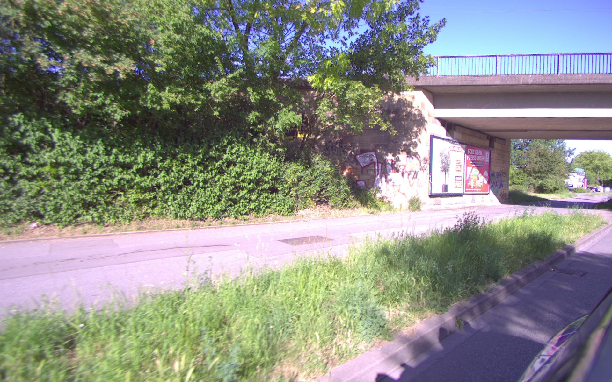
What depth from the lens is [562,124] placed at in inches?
666

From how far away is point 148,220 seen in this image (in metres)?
7.79

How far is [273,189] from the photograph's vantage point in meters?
10.7

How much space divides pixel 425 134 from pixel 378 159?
7.82 feet

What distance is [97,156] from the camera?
23.1 ft

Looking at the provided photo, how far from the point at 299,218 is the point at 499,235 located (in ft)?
17.8

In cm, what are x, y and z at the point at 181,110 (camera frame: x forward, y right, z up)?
(879, -335, 206)

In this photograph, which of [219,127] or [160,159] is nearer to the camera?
[160,159]

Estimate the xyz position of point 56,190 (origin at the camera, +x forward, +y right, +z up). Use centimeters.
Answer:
(684, -530, -7)

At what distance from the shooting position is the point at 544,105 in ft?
47.7

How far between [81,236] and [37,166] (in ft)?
5.92

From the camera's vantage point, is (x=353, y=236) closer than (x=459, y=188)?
Yes

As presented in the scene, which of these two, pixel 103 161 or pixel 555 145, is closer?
pixel 103 161

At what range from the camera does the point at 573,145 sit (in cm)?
5764

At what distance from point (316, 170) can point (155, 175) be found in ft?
17.9

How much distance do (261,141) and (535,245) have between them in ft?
24.8

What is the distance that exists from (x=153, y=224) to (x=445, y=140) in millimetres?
13633

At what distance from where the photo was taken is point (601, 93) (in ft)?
46.5

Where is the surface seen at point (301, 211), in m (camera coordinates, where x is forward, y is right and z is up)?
(10.76, -0.02, -0.79)

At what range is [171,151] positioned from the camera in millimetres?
7903

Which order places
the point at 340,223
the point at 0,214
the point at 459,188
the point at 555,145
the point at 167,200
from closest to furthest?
the point at 0,214, the point at 167,200, the point at 340,223, the point at 459,188, the point at 555,145

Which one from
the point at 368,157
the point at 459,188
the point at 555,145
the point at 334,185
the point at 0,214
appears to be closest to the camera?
the point at 0,214

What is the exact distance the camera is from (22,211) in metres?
6.57
